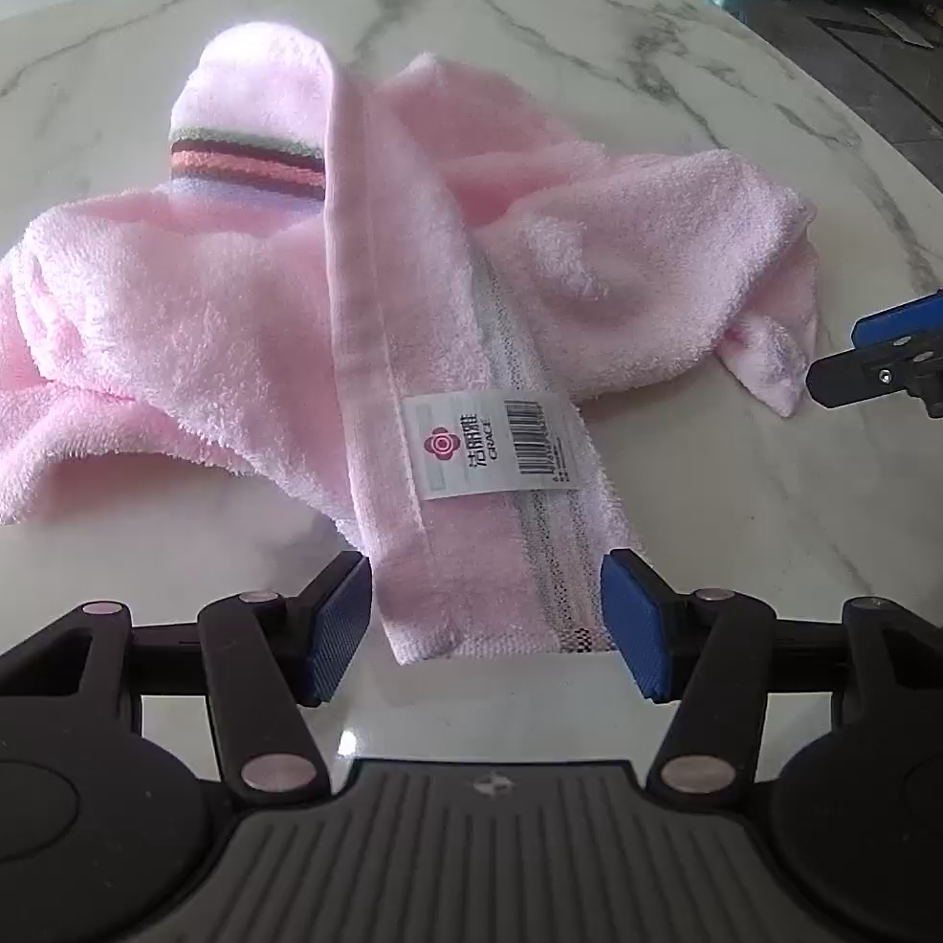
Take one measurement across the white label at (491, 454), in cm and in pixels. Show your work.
Physical span ≈ 2.7 cm
Edge pixels: (487, 390), (494, 490)
Span in pixels = √((494 − 487)² + (490 − 390)²) = 100 px
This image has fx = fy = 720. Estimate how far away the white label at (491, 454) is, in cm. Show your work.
Depth = focal length × physical span ÷ span in pixels = 720 × 2.7 ÷ 100 = 19.4 cm
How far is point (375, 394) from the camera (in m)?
0.181
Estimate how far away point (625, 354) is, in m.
0.263
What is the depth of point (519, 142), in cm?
30.8
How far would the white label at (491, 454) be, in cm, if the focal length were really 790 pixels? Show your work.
Depth = focal length × physical span ÷ span in pixels = 790 × 2.7 ÷ 100 = 21.3 cm
